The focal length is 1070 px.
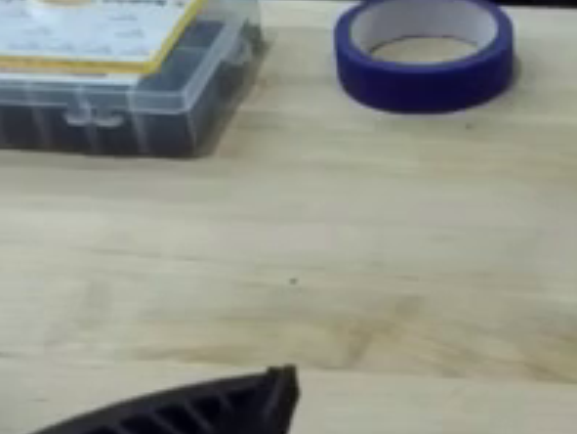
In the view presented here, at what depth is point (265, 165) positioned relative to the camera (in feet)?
1.73

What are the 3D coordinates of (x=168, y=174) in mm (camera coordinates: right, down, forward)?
(-54, -19, 531)

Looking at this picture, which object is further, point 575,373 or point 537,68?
point 537,68

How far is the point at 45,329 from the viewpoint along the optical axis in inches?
17.72

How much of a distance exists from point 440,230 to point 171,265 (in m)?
0.12

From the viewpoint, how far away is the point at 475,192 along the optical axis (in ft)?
1.61

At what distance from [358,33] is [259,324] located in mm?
215

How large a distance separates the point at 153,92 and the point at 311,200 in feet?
0.29

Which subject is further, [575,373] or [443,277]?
[443,277]

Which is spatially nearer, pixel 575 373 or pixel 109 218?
pixel 575 373

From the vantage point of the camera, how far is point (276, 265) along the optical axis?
46.4 cm

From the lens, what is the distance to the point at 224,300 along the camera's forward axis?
0.45 m

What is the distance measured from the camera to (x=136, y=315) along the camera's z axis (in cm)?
45.1

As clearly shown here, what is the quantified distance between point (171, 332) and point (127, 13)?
21.4 centimetres

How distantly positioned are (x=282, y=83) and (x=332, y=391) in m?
0.23

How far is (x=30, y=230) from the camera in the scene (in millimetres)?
508

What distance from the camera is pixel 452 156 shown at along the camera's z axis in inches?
20.29

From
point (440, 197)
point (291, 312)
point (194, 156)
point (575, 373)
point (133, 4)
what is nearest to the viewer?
point (575, 373)

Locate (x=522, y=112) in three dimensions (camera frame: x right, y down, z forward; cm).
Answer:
(11.8, -5.4, 54.1)

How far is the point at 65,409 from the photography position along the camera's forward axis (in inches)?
16.24

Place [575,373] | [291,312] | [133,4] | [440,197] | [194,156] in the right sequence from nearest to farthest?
[575,373] < [291,312] < [440,197] < [194,156] < [133,4]

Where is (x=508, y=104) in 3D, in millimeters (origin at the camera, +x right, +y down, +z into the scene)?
(113, -59, 550)

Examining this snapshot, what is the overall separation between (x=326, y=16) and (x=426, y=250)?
233mm
